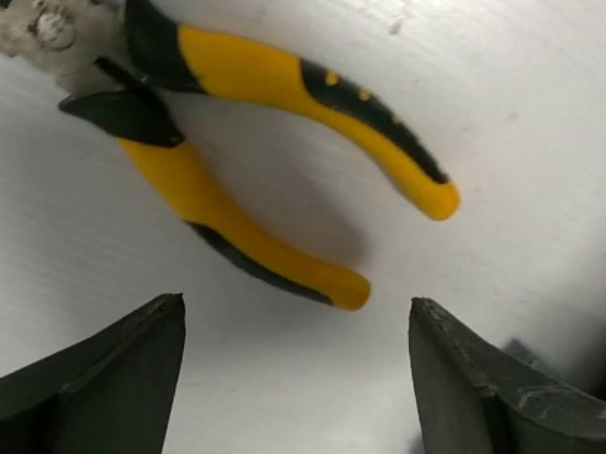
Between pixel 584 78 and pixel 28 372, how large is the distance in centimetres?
15.1

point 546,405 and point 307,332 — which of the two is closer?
point 546,405

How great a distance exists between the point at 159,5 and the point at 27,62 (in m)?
0.03

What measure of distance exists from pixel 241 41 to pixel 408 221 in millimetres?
72

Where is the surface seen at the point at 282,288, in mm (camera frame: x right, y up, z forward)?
(-6, -18, 164)

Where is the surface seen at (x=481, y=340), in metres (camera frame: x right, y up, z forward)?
(0.034, -0.022, 0.108)

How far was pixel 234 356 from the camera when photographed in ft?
0.61

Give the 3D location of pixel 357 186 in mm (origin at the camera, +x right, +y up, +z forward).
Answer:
(15, 11, 162)

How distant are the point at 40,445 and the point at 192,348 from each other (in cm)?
10.9

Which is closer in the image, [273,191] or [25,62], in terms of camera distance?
[25,62]

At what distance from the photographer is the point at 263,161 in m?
0.15

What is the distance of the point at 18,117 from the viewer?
14.0 centimetres

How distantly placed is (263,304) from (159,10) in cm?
9.0

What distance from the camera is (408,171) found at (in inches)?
5.91

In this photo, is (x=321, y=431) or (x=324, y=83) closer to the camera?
(x=324, y=83)

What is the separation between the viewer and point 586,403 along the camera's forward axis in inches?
3.05

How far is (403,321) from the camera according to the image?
0.624 ft

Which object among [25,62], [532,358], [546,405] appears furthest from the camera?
[532,358]

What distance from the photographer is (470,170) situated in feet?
0.54

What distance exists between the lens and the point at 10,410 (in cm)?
7.4

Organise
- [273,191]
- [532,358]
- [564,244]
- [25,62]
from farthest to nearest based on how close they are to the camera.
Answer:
[532,358] → [564,244] → [273,191] → [25,62]

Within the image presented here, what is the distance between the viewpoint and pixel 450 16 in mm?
142

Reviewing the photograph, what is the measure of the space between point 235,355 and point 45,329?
0.192 feet
